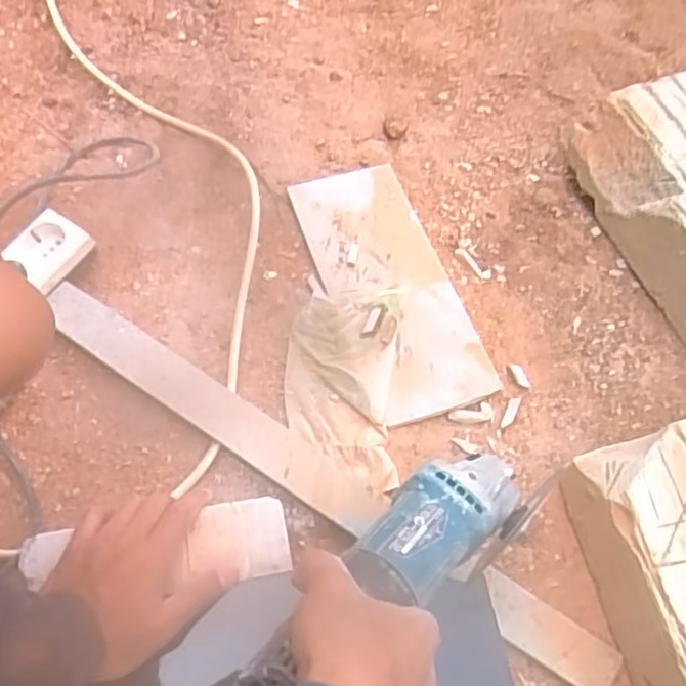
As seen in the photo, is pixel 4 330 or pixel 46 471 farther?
pixel 46 471

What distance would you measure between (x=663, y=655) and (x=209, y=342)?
0.468 metres

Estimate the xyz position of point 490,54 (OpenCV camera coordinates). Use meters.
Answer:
(0.194, -0.377, 0.888)

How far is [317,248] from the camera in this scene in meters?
0.736

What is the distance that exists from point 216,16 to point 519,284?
562 mm

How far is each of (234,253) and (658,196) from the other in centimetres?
44.1

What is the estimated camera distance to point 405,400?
0.640 metres

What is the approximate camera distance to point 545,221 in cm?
75.8

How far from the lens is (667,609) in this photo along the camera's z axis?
48.0 centimetres

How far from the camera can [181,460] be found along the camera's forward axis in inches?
24.18

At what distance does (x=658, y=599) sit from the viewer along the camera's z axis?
1.590 feet

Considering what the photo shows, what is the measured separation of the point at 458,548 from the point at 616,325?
0.359 metres

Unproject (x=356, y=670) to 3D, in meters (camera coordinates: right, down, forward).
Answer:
(0.006, 0.146, 0.303)

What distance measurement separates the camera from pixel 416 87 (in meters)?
0.869

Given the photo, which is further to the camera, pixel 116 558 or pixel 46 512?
pixel 46 512

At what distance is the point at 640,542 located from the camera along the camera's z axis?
1.650 ft

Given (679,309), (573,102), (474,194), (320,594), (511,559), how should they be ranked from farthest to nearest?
(573,102), (474,194), (679,309), (511,559), (320,594)

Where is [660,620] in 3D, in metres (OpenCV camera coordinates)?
(0.226, 0.197, 0.482)

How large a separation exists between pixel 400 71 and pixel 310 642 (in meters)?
0.749

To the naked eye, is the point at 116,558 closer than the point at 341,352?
Yes

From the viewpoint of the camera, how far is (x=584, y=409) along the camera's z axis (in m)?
0.655

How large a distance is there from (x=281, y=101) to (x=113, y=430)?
450 mm

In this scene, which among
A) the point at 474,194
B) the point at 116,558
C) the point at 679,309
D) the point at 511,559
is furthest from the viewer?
the point at 474,194
